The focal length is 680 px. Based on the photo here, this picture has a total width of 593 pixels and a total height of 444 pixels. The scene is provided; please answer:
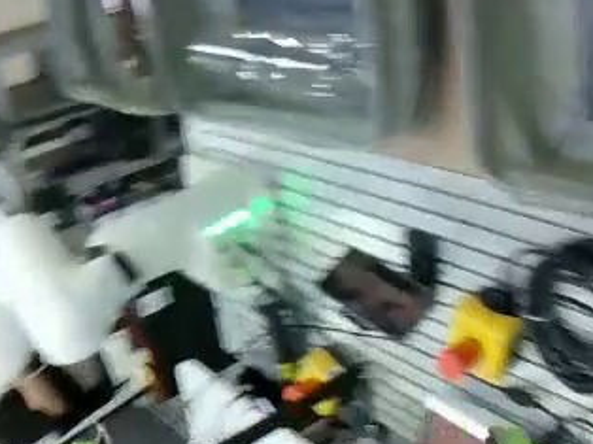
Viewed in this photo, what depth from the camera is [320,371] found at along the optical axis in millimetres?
1014

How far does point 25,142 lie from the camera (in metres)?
2.392

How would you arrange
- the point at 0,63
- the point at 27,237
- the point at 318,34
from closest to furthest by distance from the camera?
the point at 318,34 < the point at 27,237 < the point at 0,63

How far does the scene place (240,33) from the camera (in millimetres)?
699

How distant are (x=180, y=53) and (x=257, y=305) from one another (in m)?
0.503

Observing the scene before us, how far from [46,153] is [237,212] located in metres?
1.618

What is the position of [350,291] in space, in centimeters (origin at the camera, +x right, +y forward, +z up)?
(6.4, 80.4, -8.2)

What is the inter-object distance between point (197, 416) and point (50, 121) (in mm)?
1389

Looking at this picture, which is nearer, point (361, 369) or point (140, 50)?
point (140, 50)

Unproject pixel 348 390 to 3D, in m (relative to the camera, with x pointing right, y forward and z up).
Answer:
(0.080, 1.023, -0.256)

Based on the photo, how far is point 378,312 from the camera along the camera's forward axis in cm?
77.0

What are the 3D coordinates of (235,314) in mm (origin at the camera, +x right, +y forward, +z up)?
(-111, 1225, -166)

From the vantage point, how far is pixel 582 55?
0.426m

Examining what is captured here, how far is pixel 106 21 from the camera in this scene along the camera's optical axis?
945mm

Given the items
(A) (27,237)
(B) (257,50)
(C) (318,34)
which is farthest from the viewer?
(A) (27,237)

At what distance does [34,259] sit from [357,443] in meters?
0.558

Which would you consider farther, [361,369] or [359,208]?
[361,369]

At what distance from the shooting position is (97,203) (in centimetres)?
243.6

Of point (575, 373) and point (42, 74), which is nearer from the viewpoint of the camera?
point (575, 373)

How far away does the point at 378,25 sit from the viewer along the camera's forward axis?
470 mm

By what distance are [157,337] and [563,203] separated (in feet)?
6.458

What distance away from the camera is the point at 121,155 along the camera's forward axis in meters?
2.522

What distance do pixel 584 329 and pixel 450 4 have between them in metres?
0.365
